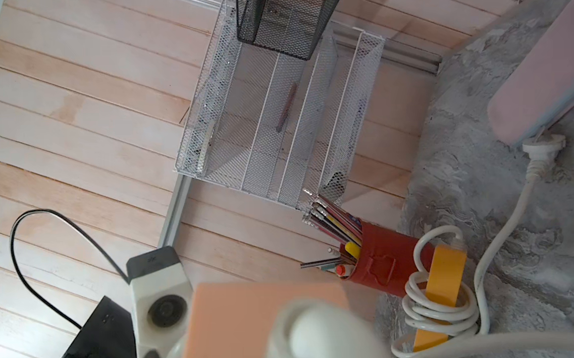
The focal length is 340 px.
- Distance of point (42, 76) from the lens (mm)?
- 682 mm
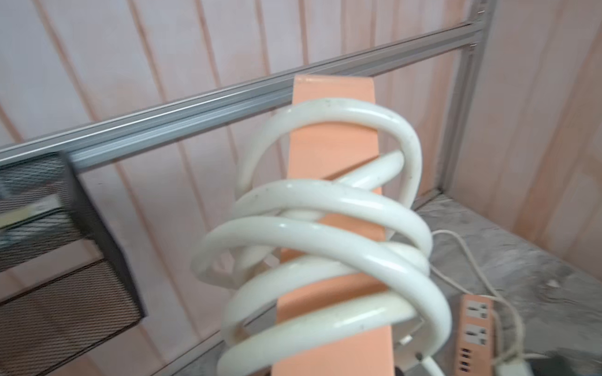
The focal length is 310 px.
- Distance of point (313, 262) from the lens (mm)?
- 79 mm
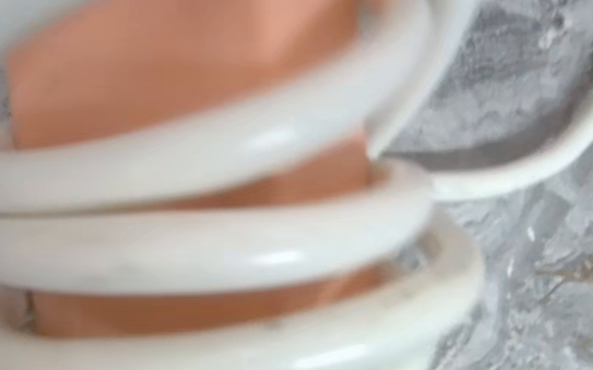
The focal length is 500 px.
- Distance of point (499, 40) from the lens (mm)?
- 154 mm
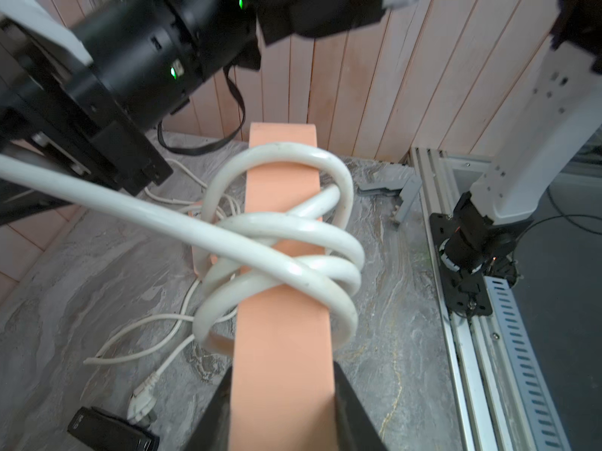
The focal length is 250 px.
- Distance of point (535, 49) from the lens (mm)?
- 518 mm
